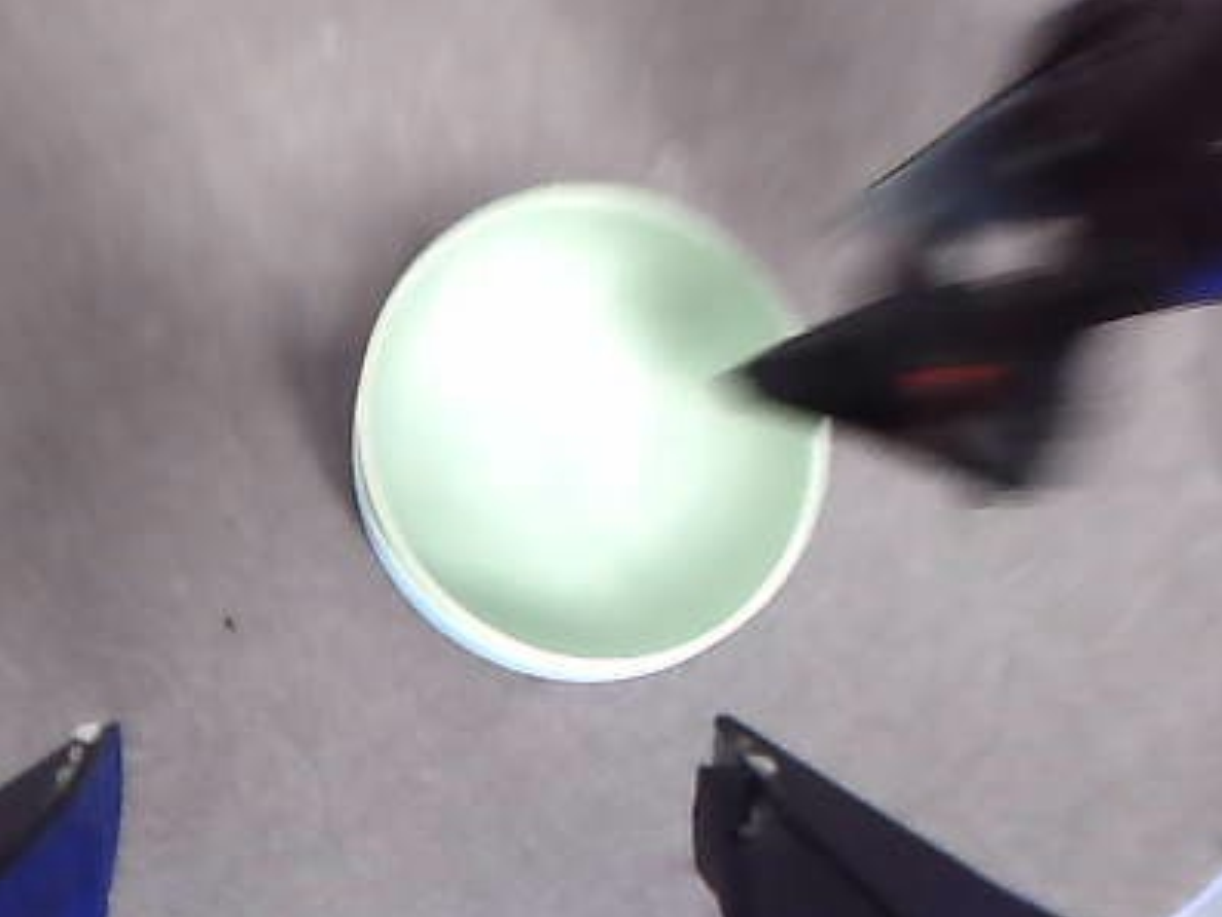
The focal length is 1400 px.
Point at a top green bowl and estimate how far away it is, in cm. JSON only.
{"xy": [581, 498], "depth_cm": 46.9}
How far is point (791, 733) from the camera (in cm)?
46.2
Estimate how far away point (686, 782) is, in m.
0.456
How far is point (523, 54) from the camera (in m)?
0.530
